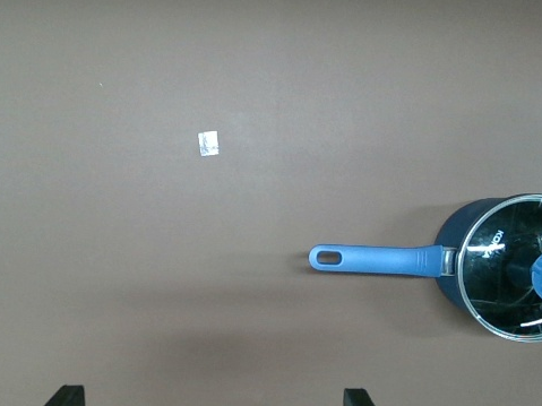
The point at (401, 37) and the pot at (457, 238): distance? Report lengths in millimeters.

268 mm

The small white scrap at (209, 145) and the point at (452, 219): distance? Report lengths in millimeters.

329 mm

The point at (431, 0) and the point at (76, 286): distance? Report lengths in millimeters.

599 mm

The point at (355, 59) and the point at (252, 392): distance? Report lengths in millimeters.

465 mm

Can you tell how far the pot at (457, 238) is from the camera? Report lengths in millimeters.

533 mm

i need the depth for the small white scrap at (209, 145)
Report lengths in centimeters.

57.8 cm

